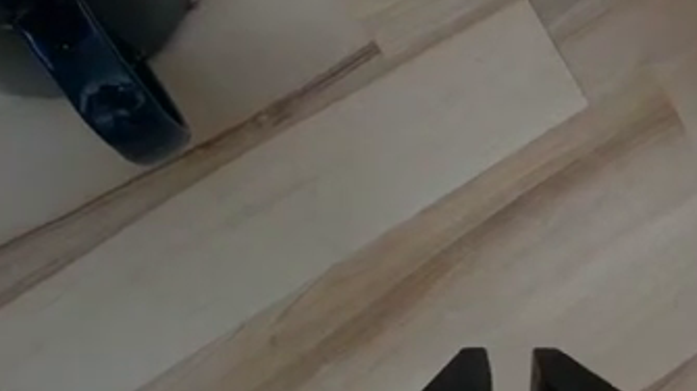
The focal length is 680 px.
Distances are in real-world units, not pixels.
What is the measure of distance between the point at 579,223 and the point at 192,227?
12.6 centimetres

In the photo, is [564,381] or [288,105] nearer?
[564,381]

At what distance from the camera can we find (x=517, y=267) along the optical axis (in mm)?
219

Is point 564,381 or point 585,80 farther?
point 585,80

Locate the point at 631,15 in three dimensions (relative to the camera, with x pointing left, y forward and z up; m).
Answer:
(-0.097, 0.226, 0.062)

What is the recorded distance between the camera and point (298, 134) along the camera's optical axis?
0.222 metres

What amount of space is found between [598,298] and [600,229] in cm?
2.3

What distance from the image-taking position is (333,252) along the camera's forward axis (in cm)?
21.9

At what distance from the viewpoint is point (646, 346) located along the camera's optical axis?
0.216 meters

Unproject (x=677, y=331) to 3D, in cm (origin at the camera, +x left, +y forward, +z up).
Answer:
(-11.4, 21.7, -4.7)

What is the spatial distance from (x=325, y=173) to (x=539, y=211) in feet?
0.235

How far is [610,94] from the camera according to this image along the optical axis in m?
0.224

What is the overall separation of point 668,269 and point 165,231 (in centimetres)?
16.7

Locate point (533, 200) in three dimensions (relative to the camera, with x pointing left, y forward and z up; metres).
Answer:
(-0.062, 0.220, -0.002)

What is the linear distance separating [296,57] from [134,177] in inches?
2.47

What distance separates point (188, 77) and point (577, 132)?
127 mm

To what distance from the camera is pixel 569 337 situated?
0.217 meters

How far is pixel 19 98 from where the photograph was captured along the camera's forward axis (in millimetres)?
223

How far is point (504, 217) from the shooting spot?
0.722 ft

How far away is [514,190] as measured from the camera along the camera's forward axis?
22.1 cm
